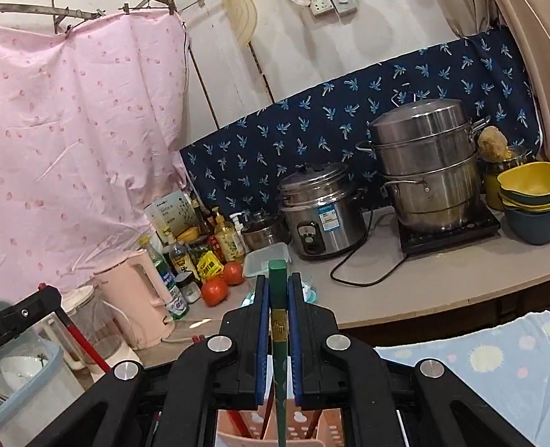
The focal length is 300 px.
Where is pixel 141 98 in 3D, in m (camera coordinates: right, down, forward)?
(-0.529, -0.486, 1.036)

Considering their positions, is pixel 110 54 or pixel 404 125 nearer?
pixel 404 125

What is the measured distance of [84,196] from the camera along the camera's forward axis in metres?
0.821

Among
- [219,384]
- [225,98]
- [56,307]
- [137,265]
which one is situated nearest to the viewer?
[219,384]

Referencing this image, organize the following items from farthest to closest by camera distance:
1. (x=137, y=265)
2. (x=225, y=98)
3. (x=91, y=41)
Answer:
1. (x=225, y=98)
2. (x=91, y=41)
3. (x=137, y=265)

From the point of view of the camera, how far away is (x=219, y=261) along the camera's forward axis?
107.8 centimetres

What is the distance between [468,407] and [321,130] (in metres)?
1.094

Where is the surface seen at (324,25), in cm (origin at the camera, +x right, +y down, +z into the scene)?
(19.4, -78.7, 100.4)

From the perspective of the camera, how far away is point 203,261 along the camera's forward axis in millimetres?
1086

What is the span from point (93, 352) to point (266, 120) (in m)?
1.056

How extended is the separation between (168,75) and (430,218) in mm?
1159

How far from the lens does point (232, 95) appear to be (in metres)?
1.234

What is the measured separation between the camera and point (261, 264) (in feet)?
3.002

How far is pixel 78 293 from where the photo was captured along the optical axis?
60.7 centimetres

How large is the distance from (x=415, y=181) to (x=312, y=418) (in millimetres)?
578

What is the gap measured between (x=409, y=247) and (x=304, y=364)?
748 millimetres

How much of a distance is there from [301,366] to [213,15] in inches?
57.14

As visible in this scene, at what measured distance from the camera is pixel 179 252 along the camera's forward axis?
41.59 inches

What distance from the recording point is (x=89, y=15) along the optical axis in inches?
34.15

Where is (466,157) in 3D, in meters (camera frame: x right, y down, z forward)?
(0.475, -0.160, 0.629)

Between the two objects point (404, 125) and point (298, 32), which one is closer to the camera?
point (404, 125)

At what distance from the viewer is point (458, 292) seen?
0.541 meters

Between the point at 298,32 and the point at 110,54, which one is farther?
the point at 298,32
